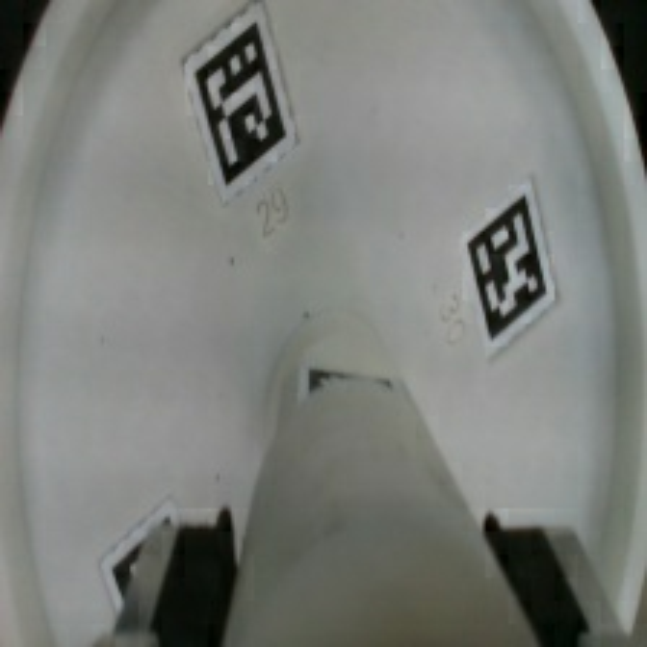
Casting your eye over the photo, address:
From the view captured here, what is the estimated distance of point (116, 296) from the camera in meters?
0.137

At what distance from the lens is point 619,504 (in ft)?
0.496

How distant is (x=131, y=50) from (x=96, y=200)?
0.087 feet

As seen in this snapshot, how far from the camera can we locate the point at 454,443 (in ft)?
0.498

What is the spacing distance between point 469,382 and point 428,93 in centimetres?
5.4

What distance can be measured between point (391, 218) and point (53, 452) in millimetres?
111

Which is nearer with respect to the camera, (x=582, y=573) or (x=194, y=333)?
(x=582, y=573)

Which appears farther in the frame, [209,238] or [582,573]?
[209,238]

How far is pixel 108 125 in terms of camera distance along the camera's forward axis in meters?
0.132

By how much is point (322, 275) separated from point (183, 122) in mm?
48

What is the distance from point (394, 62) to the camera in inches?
5.49

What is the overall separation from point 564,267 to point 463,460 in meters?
0.048

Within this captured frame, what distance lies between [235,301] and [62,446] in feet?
0.189

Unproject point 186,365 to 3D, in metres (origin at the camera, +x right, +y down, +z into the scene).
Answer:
(-0.044, 0.008, 0.141)

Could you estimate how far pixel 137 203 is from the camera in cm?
13.5

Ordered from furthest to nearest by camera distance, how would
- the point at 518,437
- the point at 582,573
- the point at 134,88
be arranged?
the point at 518,437
the point at 134,88
the point at 582,573

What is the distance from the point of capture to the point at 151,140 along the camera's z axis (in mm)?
134

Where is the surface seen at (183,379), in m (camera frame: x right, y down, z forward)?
(-0.045, 0.011, 0.141)

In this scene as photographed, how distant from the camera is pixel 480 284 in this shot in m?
0.148

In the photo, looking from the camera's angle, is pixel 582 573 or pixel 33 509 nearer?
pixel 582 573

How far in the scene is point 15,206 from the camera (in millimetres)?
126

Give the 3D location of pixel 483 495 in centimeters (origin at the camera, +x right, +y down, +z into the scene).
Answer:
(5.2, 3.4, 15.4)

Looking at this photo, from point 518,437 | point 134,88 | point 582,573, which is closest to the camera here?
point 582,573
